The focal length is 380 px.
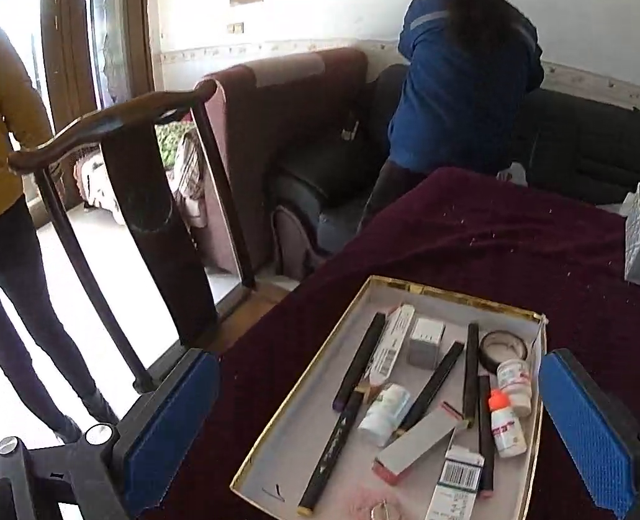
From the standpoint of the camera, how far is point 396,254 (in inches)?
22.19

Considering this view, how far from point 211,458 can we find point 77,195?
3.042m

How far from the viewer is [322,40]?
192.8 centimetres

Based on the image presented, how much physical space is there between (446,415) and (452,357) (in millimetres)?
81

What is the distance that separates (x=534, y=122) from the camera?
1263mm

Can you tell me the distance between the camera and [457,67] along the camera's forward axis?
0.846m

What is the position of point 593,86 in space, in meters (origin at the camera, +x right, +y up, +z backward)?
(1.158, 0.750, -1.202)

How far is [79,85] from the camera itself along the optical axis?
8.337ft

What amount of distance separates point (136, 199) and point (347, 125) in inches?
57.55

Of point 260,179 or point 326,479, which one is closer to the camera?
point 326,479

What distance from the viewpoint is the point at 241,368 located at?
1.345 feet

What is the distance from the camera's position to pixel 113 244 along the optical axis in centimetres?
216.8

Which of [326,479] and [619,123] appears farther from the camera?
[619,123]

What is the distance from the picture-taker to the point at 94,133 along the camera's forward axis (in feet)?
1.659

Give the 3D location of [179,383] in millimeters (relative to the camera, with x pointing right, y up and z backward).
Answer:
(-36, -31, -88)

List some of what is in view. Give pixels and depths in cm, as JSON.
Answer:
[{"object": "dark red tablecloth", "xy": [498, 235], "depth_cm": 59.4}, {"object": "wooden chair", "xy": [125, 173], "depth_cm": 56.9}, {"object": "pink puff", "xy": [377, 514], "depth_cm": 26.9}, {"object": "shallow gold-rimmed tray", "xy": [536, 322], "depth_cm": 42.3}, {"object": "tape roll", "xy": [504, 345], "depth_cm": 38.6}]

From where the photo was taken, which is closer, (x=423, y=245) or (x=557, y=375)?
(x=557, y=375)

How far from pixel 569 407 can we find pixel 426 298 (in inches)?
16.15
